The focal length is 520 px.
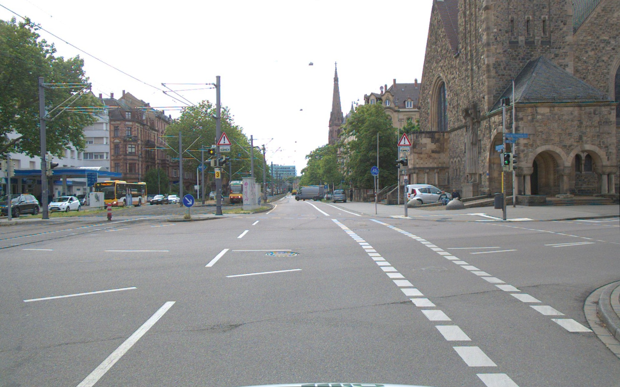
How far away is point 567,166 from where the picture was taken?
119 feet

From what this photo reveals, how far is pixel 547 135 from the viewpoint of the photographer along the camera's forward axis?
119ft

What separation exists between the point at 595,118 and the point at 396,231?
25.2 meters

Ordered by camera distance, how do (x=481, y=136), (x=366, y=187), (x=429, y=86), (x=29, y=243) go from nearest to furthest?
(x=29, y=243)
(x=481, y=136)
(x=429, y=86)
(x=366, y=187)

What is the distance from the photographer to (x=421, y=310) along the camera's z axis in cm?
641

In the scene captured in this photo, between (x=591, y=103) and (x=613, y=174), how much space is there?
10511mm

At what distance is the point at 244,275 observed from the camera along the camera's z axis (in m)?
8.97

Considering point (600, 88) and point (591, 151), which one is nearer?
point (591, 151)

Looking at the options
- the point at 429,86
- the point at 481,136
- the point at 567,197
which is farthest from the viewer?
the point at 429,86

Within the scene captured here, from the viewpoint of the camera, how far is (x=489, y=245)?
44.6ft

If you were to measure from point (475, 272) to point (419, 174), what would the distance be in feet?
143

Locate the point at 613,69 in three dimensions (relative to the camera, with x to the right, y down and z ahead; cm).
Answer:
(2513, -971, 4393)

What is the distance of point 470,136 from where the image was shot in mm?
44130

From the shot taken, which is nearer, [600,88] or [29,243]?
[29,243]

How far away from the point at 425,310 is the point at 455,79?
46302 mm

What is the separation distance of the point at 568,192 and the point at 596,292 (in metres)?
37.7

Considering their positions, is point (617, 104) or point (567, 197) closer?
point (567, 197)

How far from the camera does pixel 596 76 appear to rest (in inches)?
1718

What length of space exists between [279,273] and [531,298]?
4233 mm

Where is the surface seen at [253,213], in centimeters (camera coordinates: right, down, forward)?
(-377, 134, 3223)

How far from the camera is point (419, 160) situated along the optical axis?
5178 cm

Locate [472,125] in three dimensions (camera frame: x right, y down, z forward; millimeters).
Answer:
(13339, -5208, 44240)

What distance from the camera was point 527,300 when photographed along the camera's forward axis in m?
7.01
